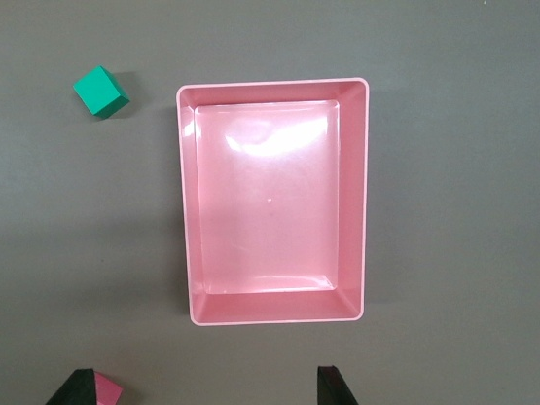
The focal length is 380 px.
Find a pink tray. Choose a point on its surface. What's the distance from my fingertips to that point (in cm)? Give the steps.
Where the fingertips would meet: pixel (206, 372), depth ≈ 16.4 cm
Pink tray: pixel (273, 153), depth ≈ 57.4 cm
Forward = object depth − fingertip depth = 57.4 − 16.4 = 41.0 cm
Right of the fingertips ≈ 7.5 cm
Down from the fingertips ≈ -18.4 cm
Distance = √(forward² + right² + down²) = √(41.0² + 7.5² + (-18.4)²) = 45.6 cm
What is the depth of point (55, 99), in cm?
56.5
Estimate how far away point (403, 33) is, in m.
0.538
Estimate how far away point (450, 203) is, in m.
0.584
